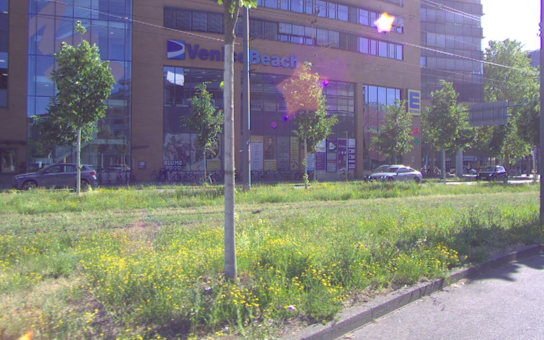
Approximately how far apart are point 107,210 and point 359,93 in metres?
41.5

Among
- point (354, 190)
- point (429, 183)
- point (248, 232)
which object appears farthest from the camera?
point (429, 183)

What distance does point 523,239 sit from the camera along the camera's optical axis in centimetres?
782

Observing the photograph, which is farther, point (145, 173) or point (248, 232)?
point (145, 173)

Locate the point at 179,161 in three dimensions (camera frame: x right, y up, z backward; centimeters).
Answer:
(-881, 78, -4162)

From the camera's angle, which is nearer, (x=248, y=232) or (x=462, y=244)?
(x=462, y=244)

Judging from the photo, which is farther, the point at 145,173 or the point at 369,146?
the point at 369,146

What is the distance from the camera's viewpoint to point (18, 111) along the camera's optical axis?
1431 inches

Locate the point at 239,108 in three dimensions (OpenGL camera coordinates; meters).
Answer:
(-3.26, 5.94, -43.90)

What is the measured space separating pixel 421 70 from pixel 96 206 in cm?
5482

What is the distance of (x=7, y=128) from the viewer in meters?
36.1

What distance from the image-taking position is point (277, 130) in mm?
45899

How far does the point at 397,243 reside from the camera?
24.6 ft

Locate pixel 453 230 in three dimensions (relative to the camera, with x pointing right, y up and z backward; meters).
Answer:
(3.48, -1.10, -8.91)

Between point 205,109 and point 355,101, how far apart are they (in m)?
23.7

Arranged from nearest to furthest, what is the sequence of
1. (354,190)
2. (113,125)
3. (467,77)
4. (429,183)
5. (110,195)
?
(110,195) → (354,190) → (429,183) → (113,125) → (467,77)

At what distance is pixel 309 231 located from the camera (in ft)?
25.3

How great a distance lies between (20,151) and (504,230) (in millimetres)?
38270

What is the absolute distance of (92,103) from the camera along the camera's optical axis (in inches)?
675

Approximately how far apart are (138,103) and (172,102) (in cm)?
322

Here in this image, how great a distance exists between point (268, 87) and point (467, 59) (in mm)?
31301

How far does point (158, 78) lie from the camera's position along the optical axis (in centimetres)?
4042

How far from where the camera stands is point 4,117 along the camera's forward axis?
3602cm
